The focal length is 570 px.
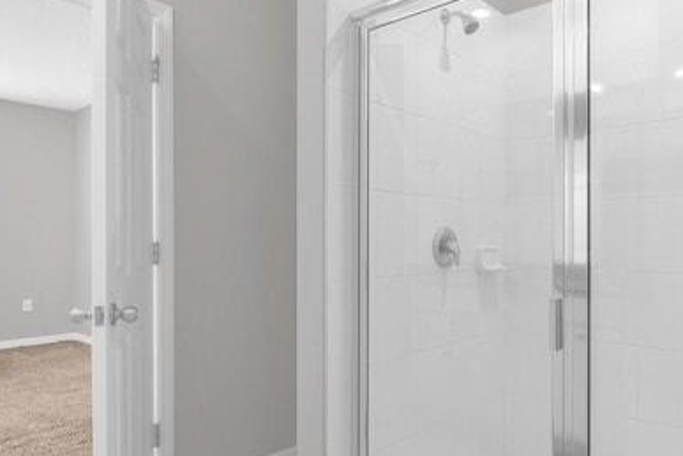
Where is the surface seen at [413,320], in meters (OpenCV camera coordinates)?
(0.23, 0.29, 1.77)

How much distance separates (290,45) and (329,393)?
5.76ft

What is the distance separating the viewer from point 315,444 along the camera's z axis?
1.78 meters

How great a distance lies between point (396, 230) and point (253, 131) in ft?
3.79

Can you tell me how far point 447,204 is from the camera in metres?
1.73

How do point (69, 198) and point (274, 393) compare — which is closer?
point (274, 393)

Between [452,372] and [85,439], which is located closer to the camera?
[452,372]

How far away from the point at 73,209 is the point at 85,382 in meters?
2.67

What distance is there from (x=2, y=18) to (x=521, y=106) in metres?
3.91

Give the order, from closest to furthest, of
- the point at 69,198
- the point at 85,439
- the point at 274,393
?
the point at 274,393
the point at 85,439
the point at 69,198

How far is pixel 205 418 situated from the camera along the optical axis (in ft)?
8.23

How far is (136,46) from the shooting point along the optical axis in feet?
6.75

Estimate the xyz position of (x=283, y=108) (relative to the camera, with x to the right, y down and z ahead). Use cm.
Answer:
(-27, -57, 281)

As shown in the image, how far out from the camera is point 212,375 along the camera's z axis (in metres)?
2.54

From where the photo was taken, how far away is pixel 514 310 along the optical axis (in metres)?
1.55

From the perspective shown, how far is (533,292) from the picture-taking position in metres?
1.49

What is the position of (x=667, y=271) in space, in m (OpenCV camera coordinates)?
(1.02, 0.14, 1.67)

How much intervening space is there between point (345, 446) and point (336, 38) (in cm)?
128

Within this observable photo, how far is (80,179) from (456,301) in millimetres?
5930

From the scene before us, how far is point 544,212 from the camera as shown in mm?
1438

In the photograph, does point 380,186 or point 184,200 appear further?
point 184,200

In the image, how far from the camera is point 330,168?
180cm

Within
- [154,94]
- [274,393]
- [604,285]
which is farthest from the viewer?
[274,393]
